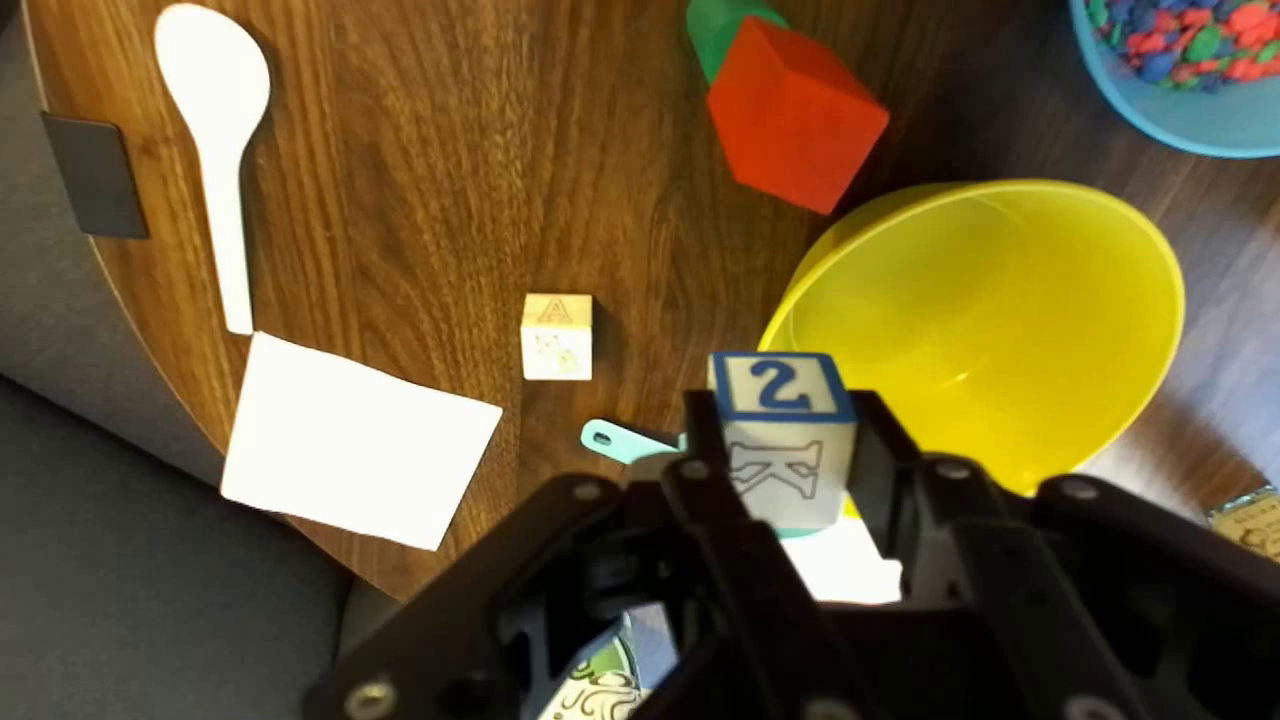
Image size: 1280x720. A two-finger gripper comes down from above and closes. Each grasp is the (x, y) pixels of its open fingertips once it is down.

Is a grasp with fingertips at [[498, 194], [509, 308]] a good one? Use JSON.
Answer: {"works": false, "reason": "finger_hits_object"}

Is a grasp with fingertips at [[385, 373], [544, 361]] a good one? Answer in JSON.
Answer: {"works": false, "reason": "finger_hits_object"}

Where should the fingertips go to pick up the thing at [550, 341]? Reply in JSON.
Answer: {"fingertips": [[504, 324], [613, 324]]}

